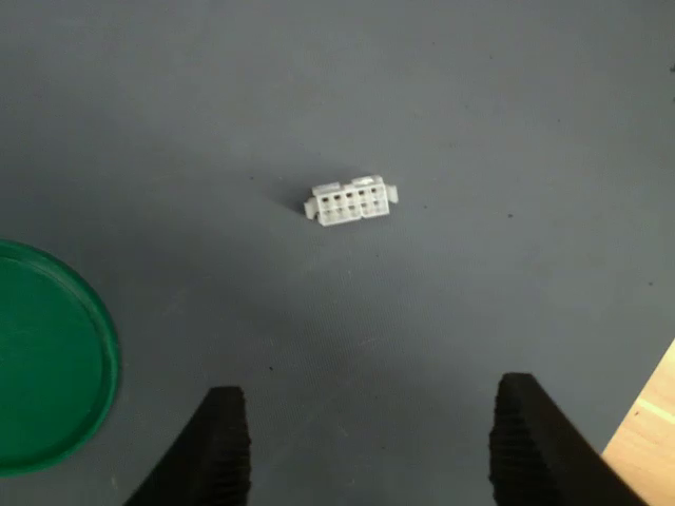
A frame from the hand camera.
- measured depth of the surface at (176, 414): 237 mm.
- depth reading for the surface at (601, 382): 247 mm.
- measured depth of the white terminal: 206 mm.
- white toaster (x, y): No white toaster in view.
